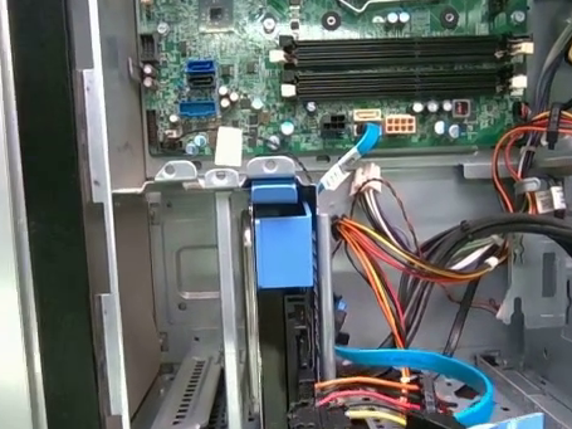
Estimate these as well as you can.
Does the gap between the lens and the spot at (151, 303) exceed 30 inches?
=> no
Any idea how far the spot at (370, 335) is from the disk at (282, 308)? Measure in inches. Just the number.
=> 6.8
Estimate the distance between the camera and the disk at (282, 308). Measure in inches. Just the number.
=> 7.5
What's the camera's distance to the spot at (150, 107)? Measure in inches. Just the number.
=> 12.6
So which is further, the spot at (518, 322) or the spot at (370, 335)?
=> spot at (370, 335)
